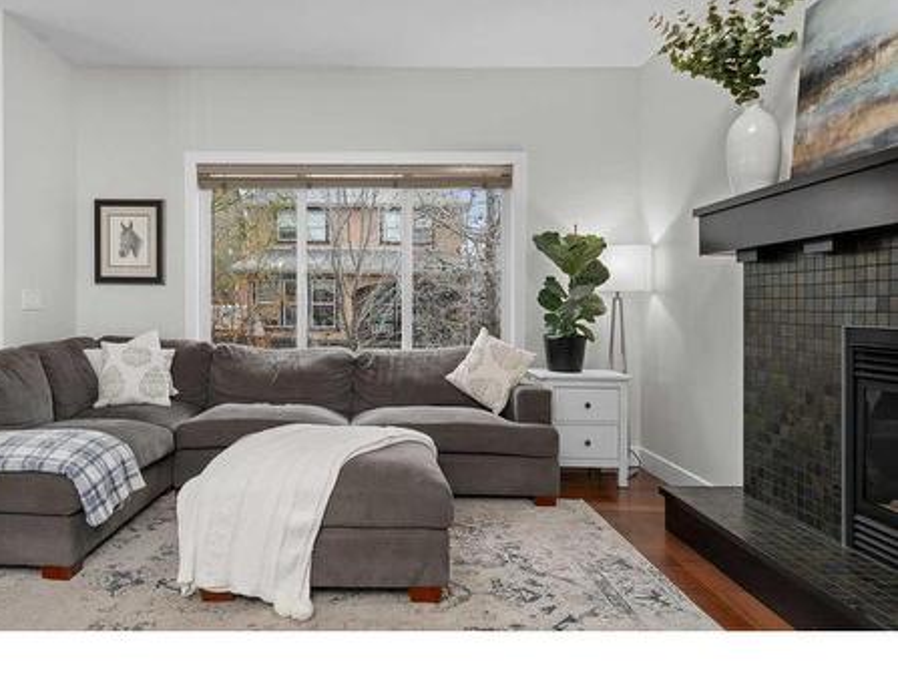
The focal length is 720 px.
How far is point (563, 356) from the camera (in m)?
4.54
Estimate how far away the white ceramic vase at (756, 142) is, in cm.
302.0
